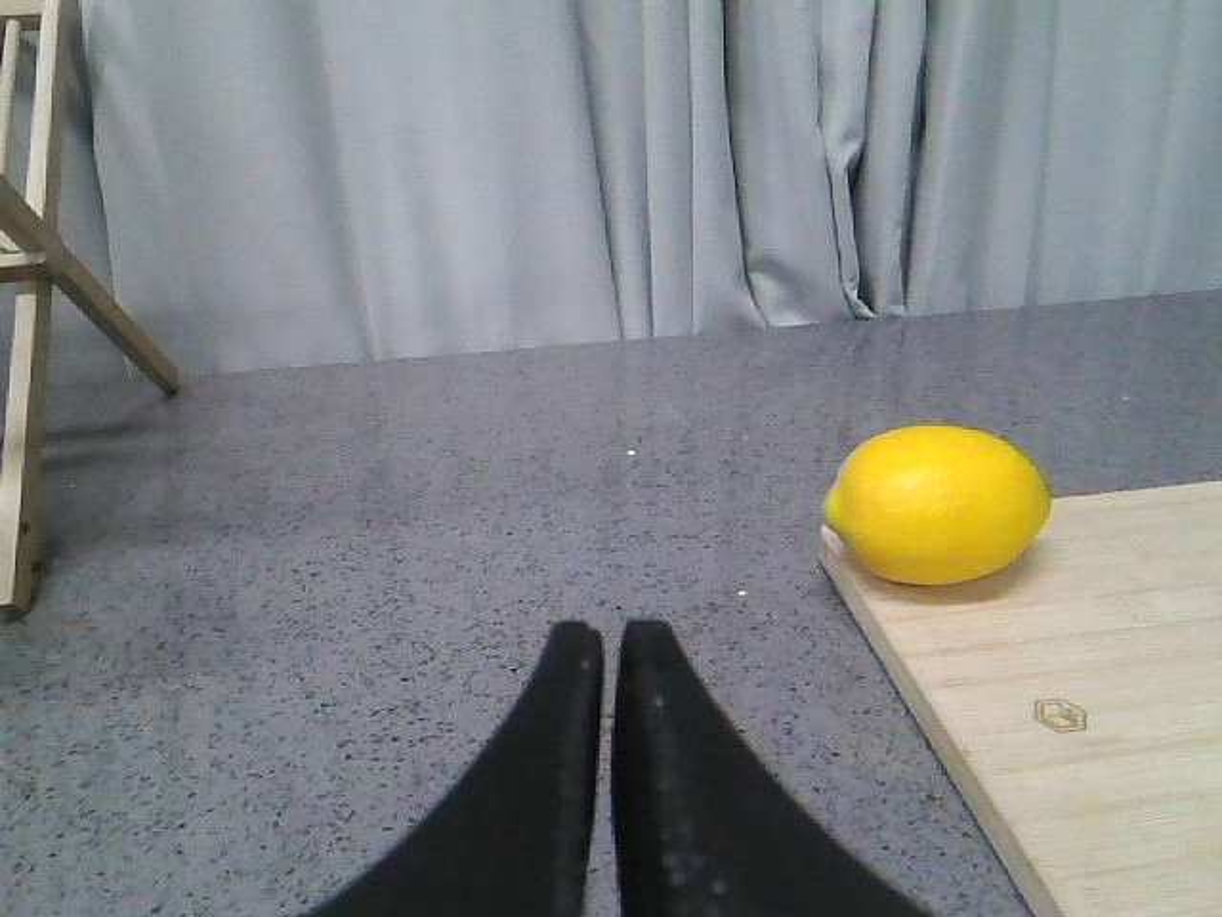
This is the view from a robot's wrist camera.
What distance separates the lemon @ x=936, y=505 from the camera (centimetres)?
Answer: That's 36.5 centimetres.
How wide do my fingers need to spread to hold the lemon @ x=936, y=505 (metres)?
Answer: Around 0.087 metres across.
